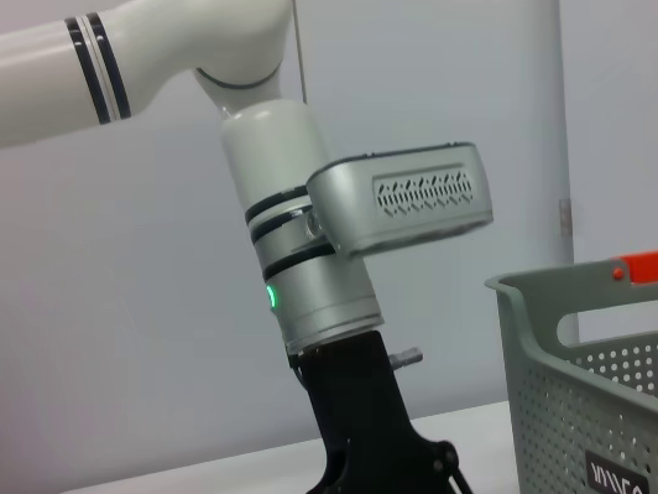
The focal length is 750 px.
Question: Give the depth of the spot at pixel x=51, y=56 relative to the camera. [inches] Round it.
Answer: 16 in.

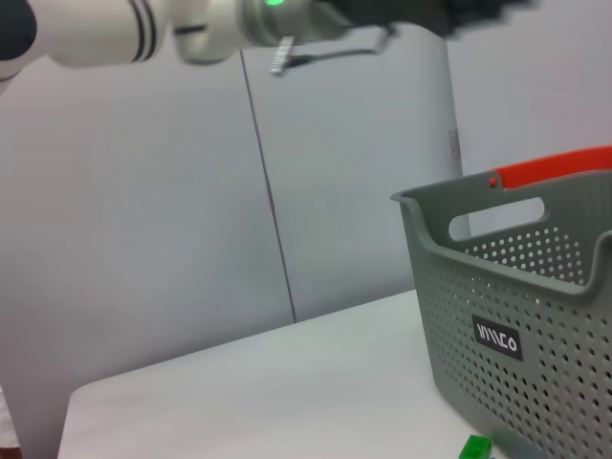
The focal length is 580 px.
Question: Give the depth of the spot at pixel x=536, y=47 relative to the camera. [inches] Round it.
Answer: 27 in.

